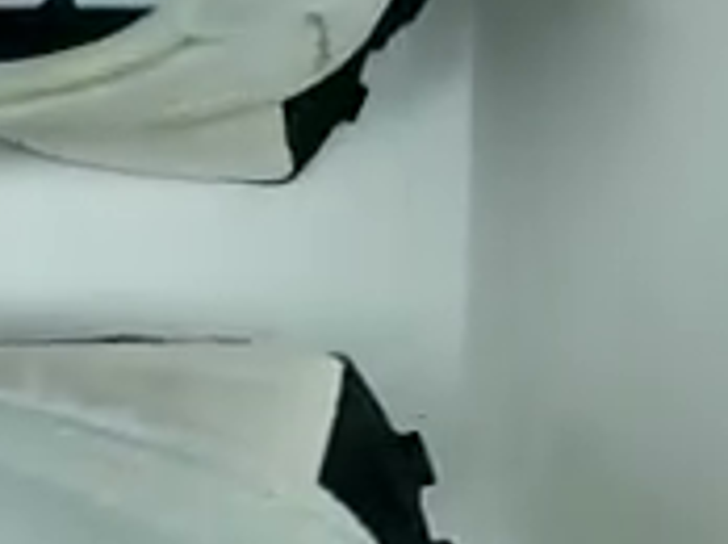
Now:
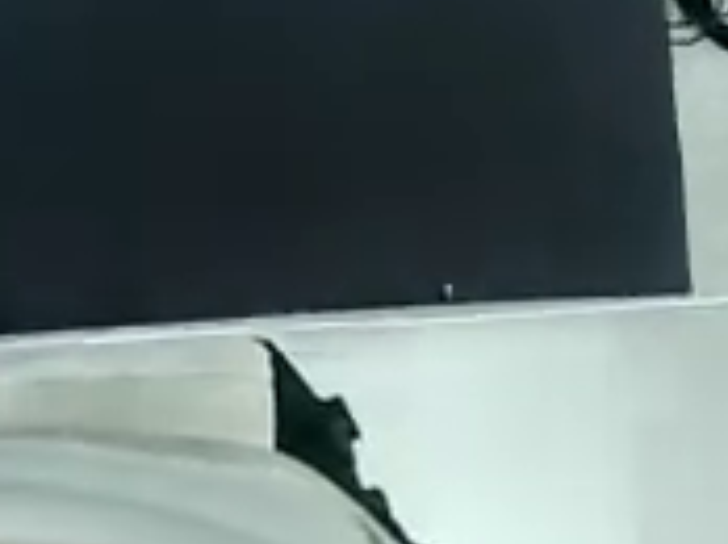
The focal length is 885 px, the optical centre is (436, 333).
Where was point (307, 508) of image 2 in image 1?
moved
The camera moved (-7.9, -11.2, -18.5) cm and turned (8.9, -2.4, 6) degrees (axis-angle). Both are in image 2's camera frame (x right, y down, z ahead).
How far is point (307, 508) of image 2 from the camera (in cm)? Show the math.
In image 1: it moved, so can't triangulate
Depth: about 9.2 cm
